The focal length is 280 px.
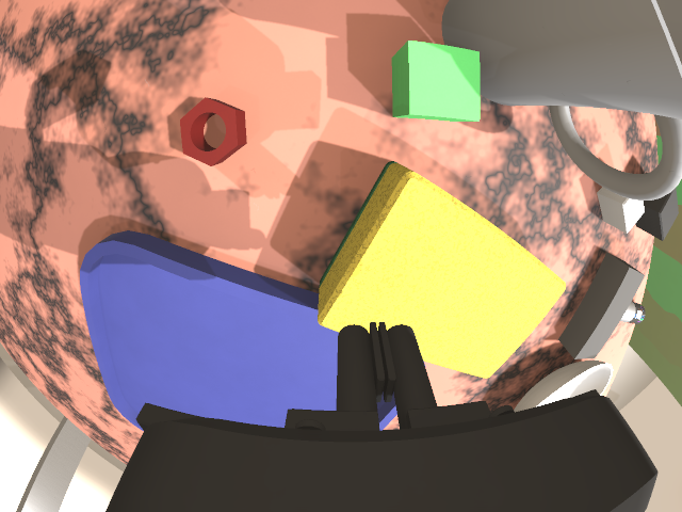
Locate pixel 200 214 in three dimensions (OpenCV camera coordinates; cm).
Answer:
(-6.9, -2.0, 12.7)

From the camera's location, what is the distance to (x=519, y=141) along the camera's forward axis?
4.56 inches

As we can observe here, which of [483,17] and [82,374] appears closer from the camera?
[483,17]

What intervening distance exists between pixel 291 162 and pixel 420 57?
0.07 m

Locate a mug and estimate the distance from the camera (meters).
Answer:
[569, 74], 0.048 meters

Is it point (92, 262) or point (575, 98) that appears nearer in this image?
point (575, 98)

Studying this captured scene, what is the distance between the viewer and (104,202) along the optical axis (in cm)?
12.0

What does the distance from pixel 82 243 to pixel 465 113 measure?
0.22 meters

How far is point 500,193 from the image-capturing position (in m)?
0.13

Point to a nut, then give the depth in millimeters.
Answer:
(196, 131), 103 millimeters

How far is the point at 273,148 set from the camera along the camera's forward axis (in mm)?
116

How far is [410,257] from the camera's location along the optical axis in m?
0.10

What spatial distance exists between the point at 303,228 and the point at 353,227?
0.079 feet

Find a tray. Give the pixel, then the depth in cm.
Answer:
(205, 335), 15.6 cm

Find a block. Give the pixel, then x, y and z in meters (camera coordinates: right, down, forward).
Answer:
(436, 82), at (0.033, -0.060, 0.082)

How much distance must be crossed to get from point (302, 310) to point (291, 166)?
68mm

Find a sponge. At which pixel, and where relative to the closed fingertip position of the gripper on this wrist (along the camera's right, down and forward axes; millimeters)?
[436,276], offset (26, -18, 15)

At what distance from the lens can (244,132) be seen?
109mm

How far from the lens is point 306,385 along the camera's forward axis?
0.582 feet

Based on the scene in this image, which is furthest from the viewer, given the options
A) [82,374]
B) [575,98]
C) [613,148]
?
[82,374]

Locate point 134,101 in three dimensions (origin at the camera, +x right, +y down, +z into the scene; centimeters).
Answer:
(-10.2, -7.6, 9.9)

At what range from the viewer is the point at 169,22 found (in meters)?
0.08
